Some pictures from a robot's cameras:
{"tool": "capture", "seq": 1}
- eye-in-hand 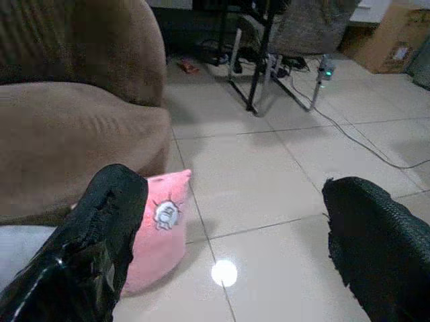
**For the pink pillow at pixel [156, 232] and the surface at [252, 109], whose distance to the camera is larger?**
The surface at [252, 109].

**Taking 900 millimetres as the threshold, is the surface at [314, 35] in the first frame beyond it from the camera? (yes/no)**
Yes.

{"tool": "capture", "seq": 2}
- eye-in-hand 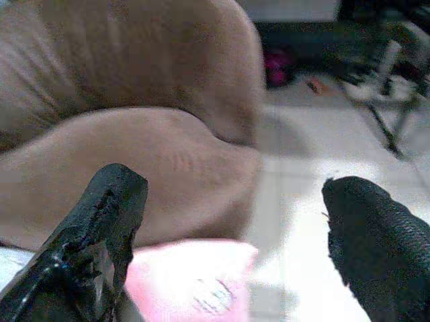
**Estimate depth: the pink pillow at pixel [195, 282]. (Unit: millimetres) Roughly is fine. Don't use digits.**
Five hundred seven millimetres.

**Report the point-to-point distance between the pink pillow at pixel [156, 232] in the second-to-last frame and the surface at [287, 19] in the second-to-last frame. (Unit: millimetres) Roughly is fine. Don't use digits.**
One thousand forty-six millimetres.

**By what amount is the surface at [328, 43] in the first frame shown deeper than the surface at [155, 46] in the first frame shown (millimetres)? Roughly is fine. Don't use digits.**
Five hundred forty-two millimetres.

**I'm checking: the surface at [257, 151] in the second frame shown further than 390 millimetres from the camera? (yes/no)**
Yes.

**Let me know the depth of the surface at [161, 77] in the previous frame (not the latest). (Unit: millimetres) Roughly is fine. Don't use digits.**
Eight hundred three millimetres.

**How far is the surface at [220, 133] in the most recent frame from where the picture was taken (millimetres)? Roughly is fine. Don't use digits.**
Seven hundred thirty-four millimetres.

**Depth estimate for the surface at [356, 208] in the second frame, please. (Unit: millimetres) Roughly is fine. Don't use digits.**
Eighty millimetres.

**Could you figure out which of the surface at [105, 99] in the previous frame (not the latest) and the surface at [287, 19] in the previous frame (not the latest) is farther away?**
The surface at [287, 19] in the previous frame (not the latest).

